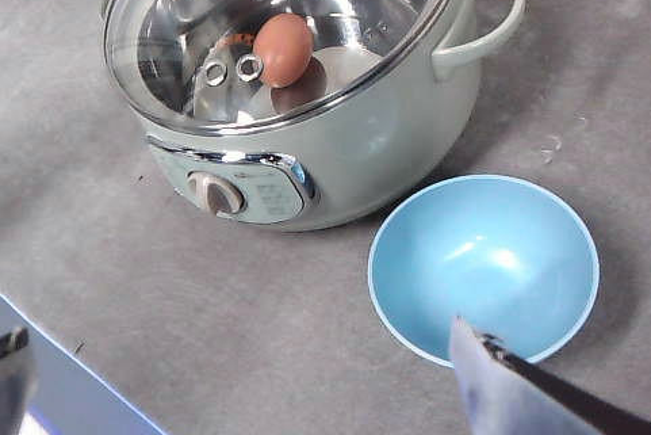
From the viewpoint of this photo, the lid is 47.8 centimetres away.
To grasp the brown egg at x=284, y=38, the gripper must open about 4.2 centimetres.
